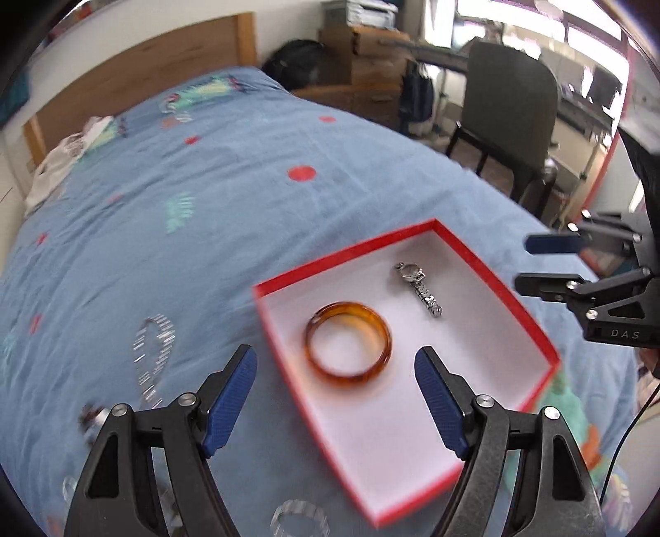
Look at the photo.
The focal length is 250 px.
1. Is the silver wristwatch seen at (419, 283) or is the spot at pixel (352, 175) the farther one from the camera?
spot at pixel (352, 175)
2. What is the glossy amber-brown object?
It is a bangle.
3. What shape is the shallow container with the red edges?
It is roughly square.
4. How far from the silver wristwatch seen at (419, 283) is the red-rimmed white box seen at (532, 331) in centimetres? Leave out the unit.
12.8
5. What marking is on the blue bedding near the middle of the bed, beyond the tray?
Red dots
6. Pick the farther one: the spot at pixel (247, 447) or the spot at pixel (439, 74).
spot at pixel (439, 74)
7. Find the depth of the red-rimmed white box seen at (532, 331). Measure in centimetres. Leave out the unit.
18.4
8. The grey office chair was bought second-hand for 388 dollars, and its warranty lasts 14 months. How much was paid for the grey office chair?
388 dollars
